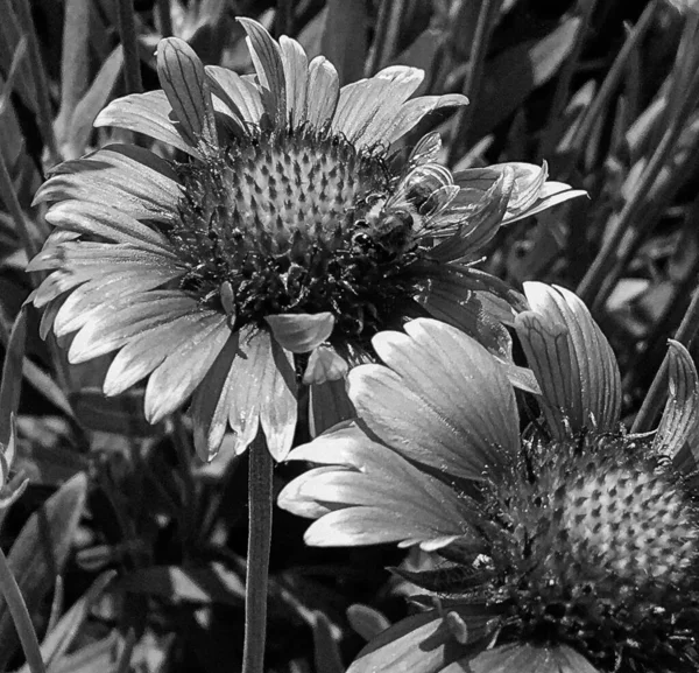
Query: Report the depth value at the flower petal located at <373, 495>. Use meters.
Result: 0.166 meters
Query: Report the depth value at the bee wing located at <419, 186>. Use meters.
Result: 0.190 meters
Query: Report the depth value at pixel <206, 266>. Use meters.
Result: 0.192 meters
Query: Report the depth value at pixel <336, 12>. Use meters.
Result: 0.267 meters
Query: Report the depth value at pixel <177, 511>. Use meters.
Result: 0.266 meters
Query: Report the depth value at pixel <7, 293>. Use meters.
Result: 0.263 meters
